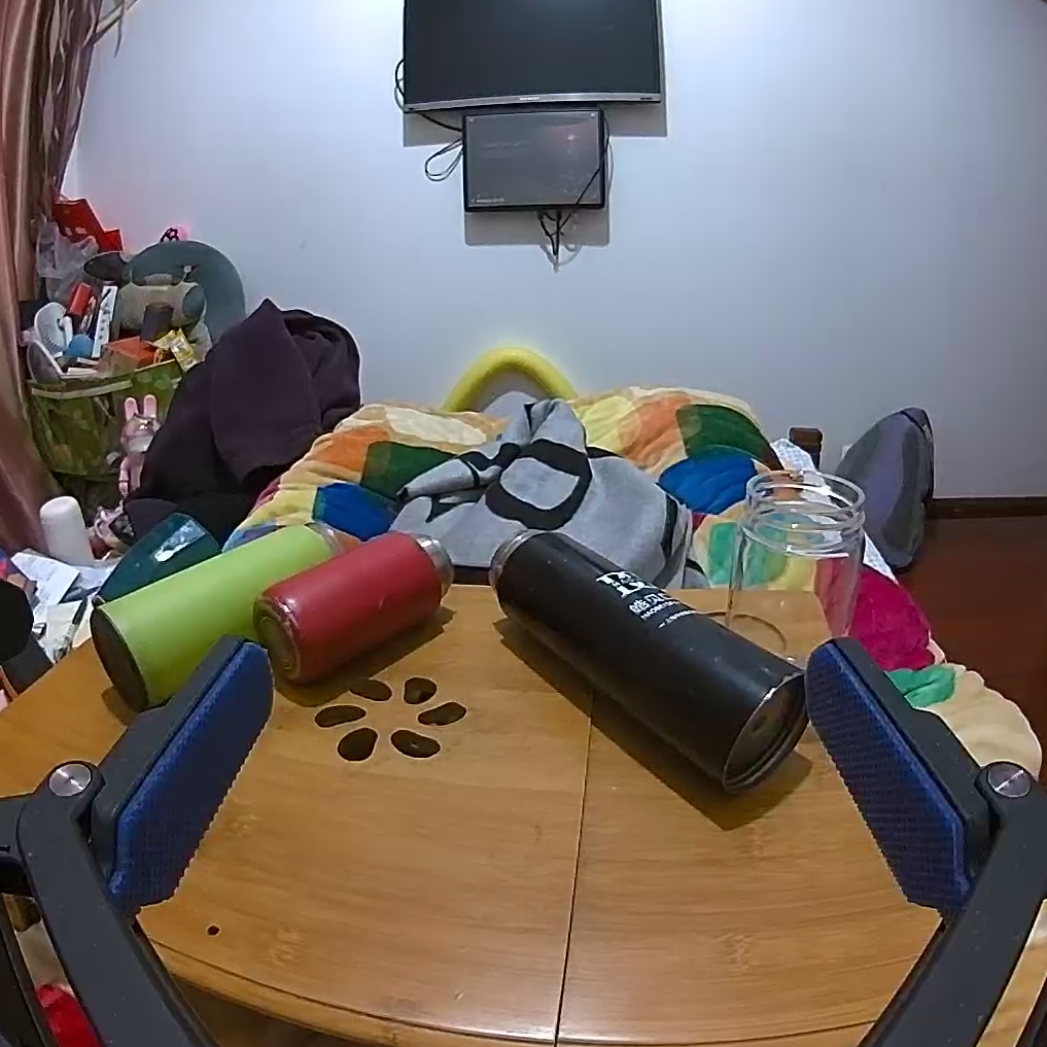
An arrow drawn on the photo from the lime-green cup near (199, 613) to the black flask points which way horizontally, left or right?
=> Right.
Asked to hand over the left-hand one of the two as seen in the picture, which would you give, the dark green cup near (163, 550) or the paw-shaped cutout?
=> The dark green cup.
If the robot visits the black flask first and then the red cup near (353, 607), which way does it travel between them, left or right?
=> Left.
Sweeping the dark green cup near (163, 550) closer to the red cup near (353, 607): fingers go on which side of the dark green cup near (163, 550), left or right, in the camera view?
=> Left.
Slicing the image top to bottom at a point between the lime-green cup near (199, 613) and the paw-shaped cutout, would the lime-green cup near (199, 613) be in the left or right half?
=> Left.
